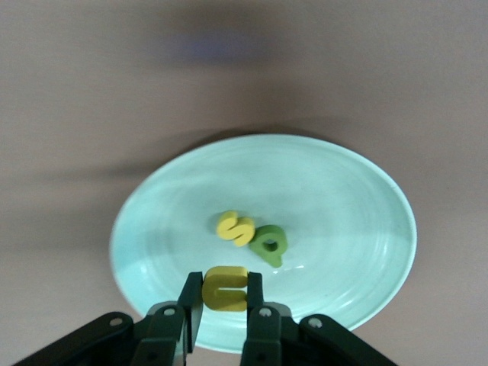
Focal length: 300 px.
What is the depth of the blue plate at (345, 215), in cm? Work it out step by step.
True size ≈ 18.0 cm
Edge pixels: (118, 218), (416, 238)
Apparent size = sqrt((416 - 118)^2 + (238 - 218)^2) = 299 px
Depth = focal length * true size / apparent size = 300 * 18.0 / 299 = 18.1 cm
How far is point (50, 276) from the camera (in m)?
0.235
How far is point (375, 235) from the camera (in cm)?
19.9
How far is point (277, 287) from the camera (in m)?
0.234
